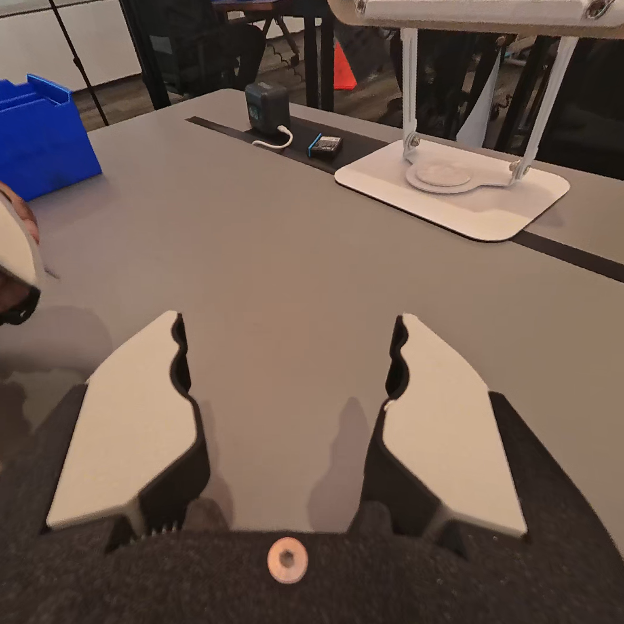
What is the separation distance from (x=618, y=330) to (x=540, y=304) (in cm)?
4.9

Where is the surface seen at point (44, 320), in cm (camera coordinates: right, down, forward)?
(-24.3, 0.9, 27.8)

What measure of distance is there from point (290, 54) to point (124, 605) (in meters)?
5.757

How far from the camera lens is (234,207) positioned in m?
0.402

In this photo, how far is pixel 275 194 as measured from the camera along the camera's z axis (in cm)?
41.8

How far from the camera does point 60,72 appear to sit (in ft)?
12.502

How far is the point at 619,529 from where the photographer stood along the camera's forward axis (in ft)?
0.533

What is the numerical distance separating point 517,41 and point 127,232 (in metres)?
4.596

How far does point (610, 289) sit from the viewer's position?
27.9 centimetres

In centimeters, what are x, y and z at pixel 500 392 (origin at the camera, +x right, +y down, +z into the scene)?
(12.1, 5.4, 21.7)

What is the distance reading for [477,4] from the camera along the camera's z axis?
0.884ft

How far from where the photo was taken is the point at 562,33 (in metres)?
0.257

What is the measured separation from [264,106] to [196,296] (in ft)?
1.251

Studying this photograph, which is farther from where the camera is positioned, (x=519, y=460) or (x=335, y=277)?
(x=335, y=277)

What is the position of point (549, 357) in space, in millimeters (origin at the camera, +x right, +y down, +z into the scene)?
(162, 33, 235)

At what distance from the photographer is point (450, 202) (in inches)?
14.76

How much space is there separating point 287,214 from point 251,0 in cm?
246.5

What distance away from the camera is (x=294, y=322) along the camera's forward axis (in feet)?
0.874

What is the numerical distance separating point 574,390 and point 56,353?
37.8cm
